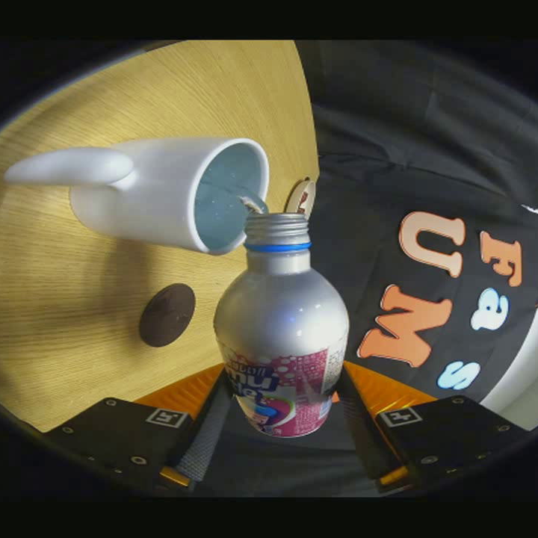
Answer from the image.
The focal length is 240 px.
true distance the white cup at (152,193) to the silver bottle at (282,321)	8.2 cm
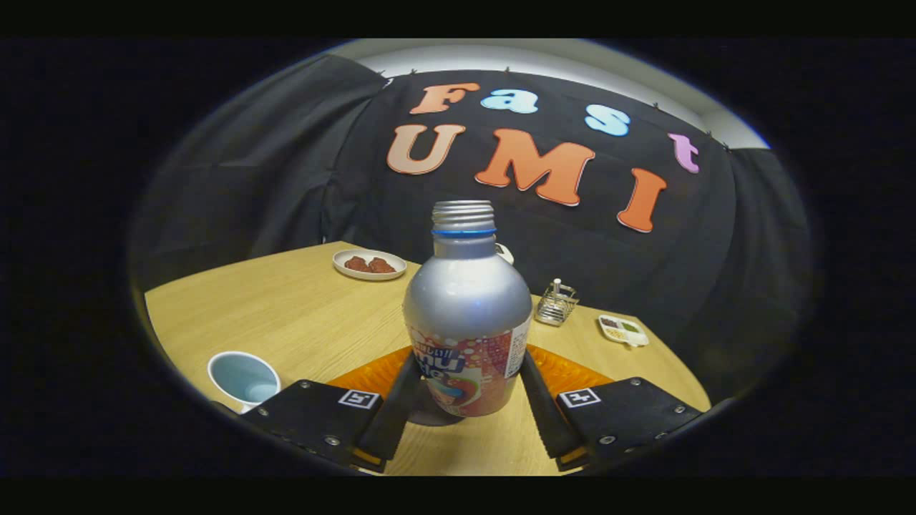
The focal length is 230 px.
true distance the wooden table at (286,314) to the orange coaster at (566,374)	44.2 cm
